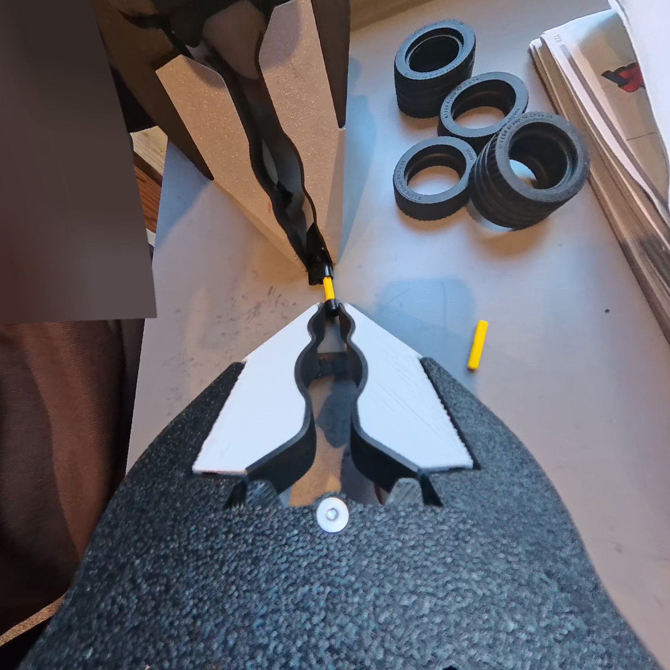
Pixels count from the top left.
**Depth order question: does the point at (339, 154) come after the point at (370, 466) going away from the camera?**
yes

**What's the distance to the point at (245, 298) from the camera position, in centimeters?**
18.2 centimetres

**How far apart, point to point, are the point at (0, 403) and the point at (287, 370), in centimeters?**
19.0 centimetres

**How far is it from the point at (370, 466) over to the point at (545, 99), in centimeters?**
21.0 centimetres

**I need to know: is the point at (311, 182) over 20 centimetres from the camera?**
no

